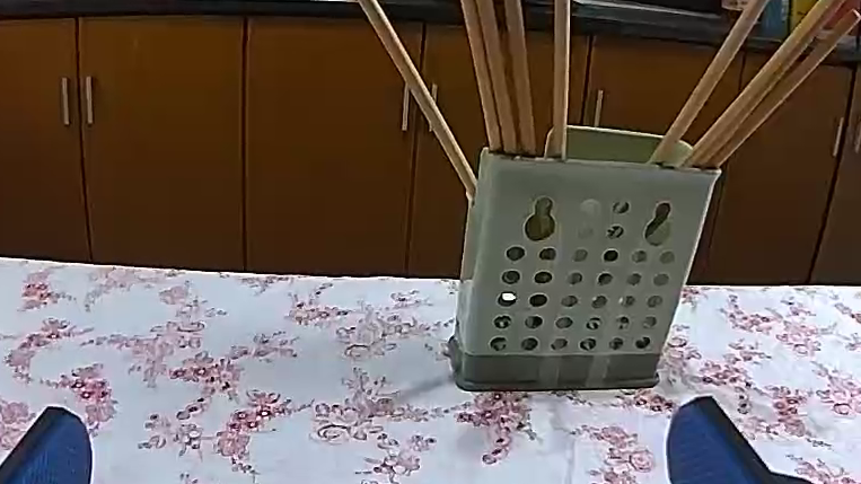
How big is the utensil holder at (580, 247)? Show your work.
True size: about 15.4 cm
Opposite edges: (565, 389), (603, 128)
Size in the image = sqrt((603 - 565)^2 + (389 - 128)^2) = 264 px
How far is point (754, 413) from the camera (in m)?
0.370
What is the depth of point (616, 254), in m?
0.362
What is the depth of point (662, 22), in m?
1.559
